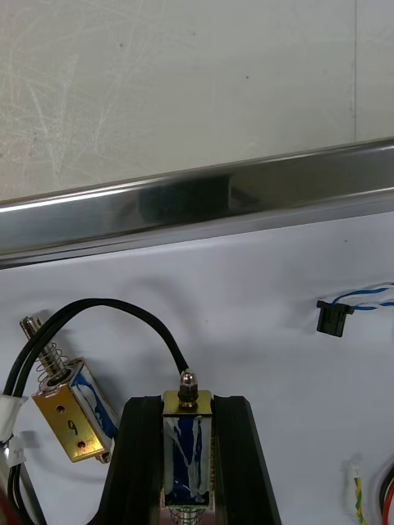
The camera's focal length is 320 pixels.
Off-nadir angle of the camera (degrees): 16 degrees
